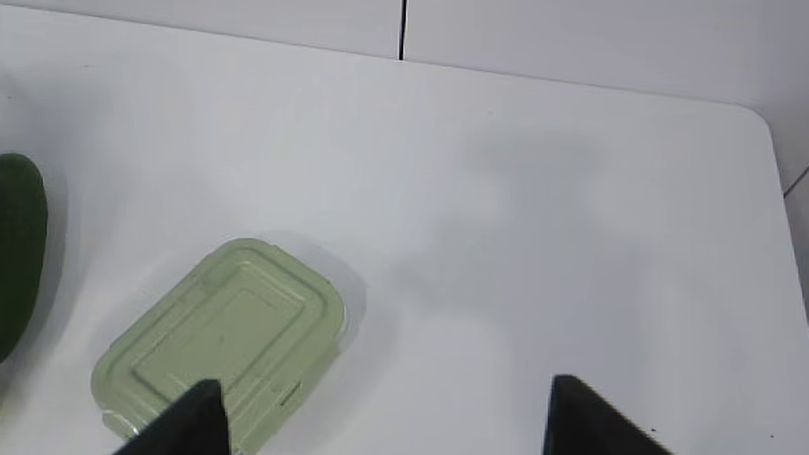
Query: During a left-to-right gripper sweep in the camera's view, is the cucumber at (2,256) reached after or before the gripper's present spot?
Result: Before.
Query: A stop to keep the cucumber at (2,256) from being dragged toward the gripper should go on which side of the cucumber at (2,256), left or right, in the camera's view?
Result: Right.
